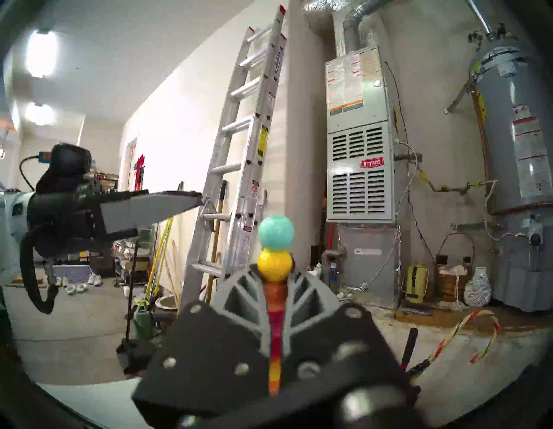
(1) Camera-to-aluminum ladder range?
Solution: 156 cm
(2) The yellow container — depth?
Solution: 102 cm
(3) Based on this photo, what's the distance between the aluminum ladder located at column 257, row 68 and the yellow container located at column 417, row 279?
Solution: 181 cm
